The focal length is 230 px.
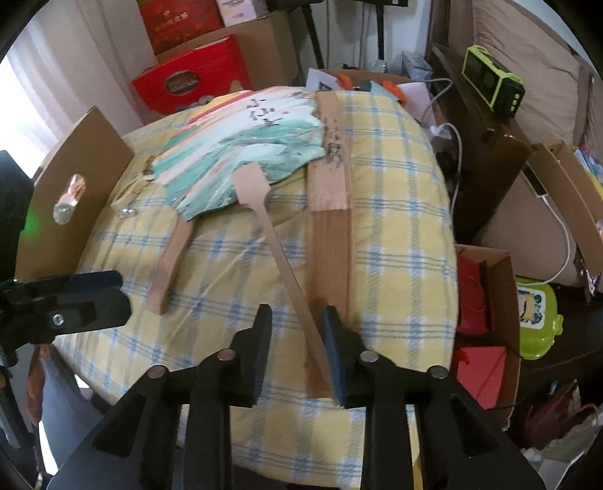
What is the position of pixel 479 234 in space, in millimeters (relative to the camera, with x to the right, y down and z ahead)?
(371, -25, 383)

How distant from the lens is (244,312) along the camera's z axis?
0.145 m

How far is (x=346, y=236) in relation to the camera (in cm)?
14.9

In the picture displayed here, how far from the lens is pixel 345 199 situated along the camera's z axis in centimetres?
16.1

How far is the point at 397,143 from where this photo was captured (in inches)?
7.82

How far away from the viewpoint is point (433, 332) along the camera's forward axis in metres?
0.124

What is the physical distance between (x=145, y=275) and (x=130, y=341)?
0.195 ft

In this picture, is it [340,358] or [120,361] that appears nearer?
[340,358]

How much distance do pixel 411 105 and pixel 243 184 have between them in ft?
1.850

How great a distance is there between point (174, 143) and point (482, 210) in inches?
20.25

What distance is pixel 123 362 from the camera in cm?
13.4

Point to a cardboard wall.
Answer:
[74, 196]

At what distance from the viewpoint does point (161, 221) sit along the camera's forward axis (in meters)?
0.195

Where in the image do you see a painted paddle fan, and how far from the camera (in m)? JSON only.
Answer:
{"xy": [242, 158], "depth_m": 0.194}

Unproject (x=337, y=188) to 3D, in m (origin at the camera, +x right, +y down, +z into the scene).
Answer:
(0.026, -0.041, 0.166)

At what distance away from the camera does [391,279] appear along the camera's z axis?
0.466 ft

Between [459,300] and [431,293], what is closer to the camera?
[431,293]

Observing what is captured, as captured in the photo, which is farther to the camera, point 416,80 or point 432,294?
point 416,80
